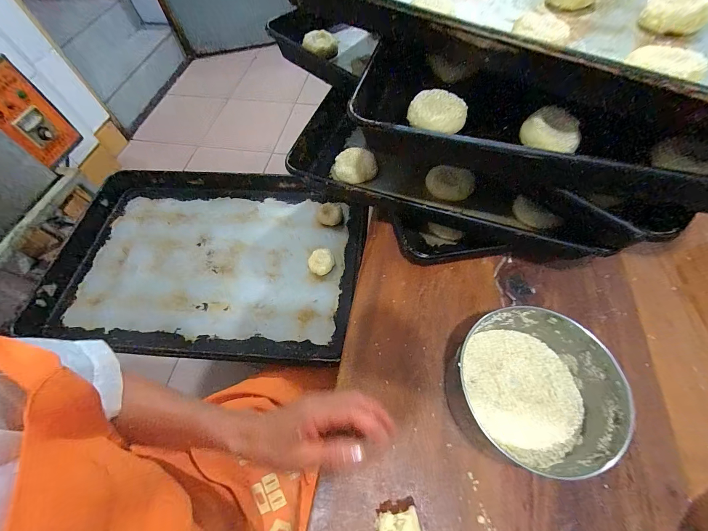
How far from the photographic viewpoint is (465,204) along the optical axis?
1.351ft

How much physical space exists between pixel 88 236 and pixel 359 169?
661 mm

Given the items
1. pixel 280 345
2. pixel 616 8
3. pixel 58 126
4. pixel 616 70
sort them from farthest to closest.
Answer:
pixel 58 126, pixel 280 345, pixel 616 8, pixel 616 70

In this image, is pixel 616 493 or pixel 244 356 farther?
pixel 244 356

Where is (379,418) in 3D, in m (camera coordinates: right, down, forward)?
(0.023, 0.137, 0.273)

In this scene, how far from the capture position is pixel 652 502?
0.28 metres

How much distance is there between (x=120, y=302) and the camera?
0.60 meters

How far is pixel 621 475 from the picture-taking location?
29.5 centimetres

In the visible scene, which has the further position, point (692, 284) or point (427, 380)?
point (692, 284)

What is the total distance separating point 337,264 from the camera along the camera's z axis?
24.07 inches

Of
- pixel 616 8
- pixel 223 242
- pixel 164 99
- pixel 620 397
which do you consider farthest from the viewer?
pixel 164 99

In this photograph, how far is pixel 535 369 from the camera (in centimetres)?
33.4

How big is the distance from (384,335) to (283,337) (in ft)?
0.80

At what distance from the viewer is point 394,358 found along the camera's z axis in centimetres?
35.9

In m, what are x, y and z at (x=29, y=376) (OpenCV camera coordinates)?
(-0.215, 0.074, 0.203)

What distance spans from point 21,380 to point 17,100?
3.040 feet

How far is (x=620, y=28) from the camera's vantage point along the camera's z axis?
346 mm

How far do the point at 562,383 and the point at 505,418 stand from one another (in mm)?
71

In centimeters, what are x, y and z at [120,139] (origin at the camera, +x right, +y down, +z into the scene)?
(-121.2, -65.3, 158.5)

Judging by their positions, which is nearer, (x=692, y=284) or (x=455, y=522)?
(x=455, y=522)

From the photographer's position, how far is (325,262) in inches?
23.86

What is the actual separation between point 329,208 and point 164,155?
146.3cm

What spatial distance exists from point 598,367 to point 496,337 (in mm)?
95
